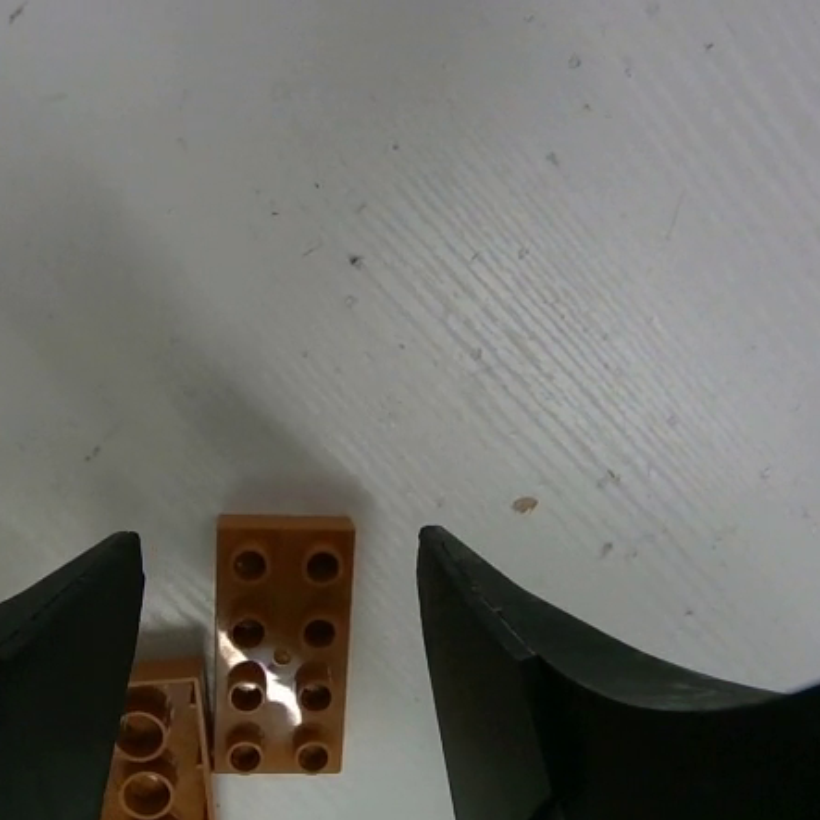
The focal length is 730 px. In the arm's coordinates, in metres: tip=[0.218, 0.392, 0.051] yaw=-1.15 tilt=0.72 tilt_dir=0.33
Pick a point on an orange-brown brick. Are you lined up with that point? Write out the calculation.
Orange-brown brick: at (284, 565)
Where the gripper would land if lowered straight down: (277, 524)
Gap right in the image ≈ 0.002 m
Gap up in the image ≈ -0.010 m
Image right, in the arm's axes = (cos(yaw), sin(yaw)) = (cos(-1.15), sin(-1.15)) = (0.408, -0.913)
Image up, in the arm's axes = (-sin(yaw), cos(yaw)) = (0.913, 0.408)
Move = gap right × image right + gap up × image up = 0.002 × (0.408, -0.913) + (-0.010) × (0.913, 0.408) = (-0.008, -0.006) m
Target = tip + move = (0.218, 0.392) + (-0.008, -0.006) = (0.210, 0.386) m
Distance to move = √((-0.008)² + (-0.006)²) = 0.010 m
Lined up (within 0.02 m)? 0.010 < 0.02, so yes
